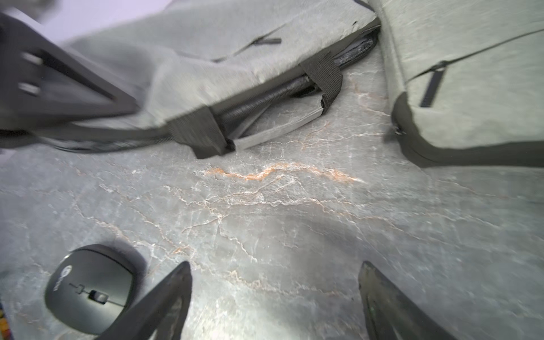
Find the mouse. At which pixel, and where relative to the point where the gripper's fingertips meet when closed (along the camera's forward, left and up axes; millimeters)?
(88, 288), offset (88, 177, -58)

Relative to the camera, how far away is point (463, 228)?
0.146 meters

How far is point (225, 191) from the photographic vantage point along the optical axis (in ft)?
0.701

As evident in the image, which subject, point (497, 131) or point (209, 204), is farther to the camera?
point (209, 204)

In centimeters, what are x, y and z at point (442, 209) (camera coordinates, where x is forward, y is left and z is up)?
(15.4, -13.9, -3.2)

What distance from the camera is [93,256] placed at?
0.195 m

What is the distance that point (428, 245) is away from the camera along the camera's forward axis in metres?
0.147

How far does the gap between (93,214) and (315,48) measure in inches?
13.38

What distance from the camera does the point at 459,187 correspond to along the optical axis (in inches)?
6.22

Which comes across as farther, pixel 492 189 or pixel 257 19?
pixel 257 19

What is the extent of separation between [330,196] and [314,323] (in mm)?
95

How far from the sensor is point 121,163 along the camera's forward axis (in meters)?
0.281

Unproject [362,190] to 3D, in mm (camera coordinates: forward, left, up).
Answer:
(176, -84, -20)

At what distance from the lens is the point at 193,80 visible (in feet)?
0.632

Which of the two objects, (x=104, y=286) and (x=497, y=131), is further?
(x=104, y=286)

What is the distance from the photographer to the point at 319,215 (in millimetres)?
177

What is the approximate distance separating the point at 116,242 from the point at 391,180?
0.304m

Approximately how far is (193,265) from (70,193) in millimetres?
247
